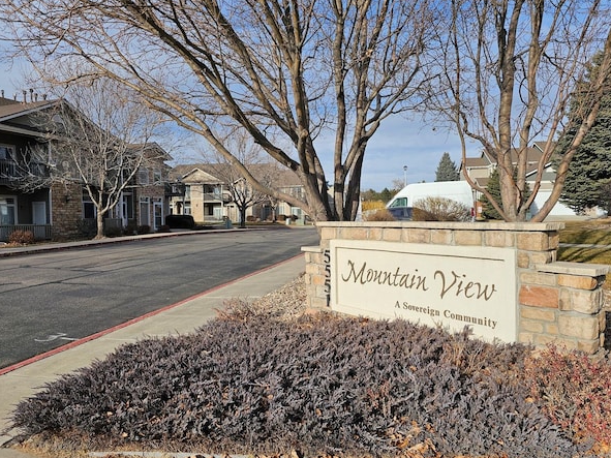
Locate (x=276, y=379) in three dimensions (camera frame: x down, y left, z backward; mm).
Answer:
(1092, 209, -3213)

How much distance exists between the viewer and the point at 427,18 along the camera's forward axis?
699cm

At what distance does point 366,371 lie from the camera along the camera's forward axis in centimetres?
343

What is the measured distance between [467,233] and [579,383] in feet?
5.71

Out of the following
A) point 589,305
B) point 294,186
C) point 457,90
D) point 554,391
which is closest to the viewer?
point 554,391

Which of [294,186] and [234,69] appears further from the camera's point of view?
[294,186]

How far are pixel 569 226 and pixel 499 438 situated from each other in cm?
2004

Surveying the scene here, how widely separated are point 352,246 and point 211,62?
9.84ft

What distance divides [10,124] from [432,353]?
28.1 m

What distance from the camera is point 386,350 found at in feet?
13.0

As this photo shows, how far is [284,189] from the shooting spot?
5507 cm

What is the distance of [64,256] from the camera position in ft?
57.1

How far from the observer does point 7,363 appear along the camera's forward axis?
210 inches

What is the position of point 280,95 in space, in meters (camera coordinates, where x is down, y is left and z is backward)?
(-2.14, 0.40, -7.17)

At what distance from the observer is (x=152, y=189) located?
39473 mm

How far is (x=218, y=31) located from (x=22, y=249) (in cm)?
1826

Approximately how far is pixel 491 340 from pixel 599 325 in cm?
92

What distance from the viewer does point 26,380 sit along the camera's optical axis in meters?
4.71

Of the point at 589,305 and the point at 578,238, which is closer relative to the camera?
the point at 589,305

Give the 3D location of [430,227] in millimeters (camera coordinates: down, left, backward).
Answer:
(-11, -1372, -4873)

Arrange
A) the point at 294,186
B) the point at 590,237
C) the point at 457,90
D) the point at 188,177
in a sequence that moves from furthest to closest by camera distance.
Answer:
the point at 188,177 → the point at 294,186 → the point at 590,237 → the point at 457,90

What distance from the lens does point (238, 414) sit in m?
2.99

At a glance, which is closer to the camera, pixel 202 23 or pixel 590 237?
pixel 202 23
